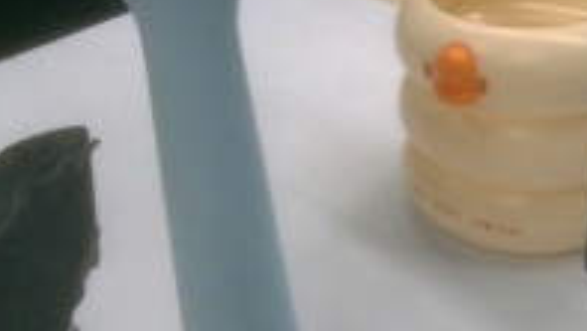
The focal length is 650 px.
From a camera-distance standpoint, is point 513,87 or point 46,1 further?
point 46,1

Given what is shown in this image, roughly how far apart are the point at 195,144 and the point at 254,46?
12.77 inches

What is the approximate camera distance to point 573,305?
0.808 feet

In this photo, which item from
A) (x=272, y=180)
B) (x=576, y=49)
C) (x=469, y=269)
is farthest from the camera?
(x=272, y=180)

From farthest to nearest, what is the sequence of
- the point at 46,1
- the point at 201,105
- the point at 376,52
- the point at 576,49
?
the point at 46,1, the point at 376,52, the point at 576,49, the point at 201,105

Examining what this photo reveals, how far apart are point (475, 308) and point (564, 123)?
0.077 metres

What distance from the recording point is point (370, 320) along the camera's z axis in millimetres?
252

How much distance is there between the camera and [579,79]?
21.6cm

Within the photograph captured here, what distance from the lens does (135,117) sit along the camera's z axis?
1.306 ft

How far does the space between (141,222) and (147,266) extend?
33 mm

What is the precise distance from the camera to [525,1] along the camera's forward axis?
28.2cm

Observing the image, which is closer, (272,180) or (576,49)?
(576,49)

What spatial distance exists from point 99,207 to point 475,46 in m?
0.205

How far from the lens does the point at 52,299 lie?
0.270 feet

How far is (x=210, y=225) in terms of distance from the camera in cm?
15.2

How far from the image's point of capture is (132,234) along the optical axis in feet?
1.018

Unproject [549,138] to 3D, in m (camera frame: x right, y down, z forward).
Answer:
(0.091, -0.010, 0.232)

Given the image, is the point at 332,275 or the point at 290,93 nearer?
the point at 332,275

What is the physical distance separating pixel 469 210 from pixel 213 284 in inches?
5.29

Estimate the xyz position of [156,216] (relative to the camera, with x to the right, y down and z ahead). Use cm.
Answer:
(-6.8, 2.5, 31.9)

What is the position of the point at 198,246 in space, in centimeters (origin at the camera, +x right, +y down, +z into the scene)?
(-2.3, 1.9, 15.4)

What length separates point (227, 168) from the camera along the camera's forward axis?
0.490ft

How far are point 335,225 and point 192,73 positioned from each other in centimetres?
17.3
